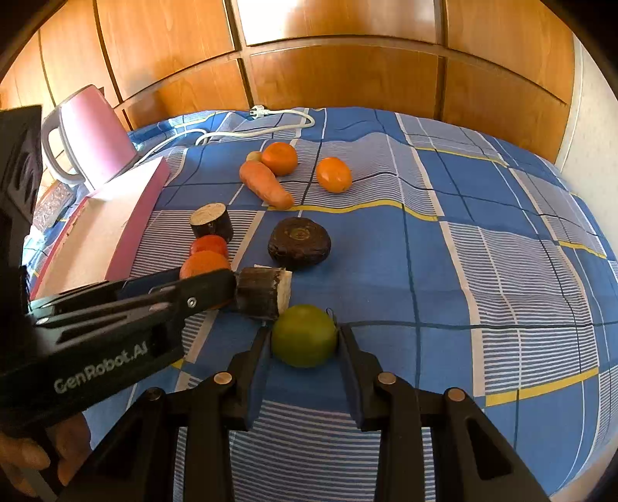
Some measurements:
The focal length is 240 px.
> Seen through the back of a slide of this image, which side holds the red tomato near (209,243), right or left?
right
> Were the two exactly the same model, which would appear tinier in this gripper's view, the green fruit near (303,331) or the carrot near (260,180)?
the carrot
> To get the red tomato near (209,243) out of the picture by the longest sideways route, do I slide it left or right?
right
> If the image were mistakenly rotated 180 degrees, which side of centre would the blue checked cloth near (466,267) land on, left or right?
left
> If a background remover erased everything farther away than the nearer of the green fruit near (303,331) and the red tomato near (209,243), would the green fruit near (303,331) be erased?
no
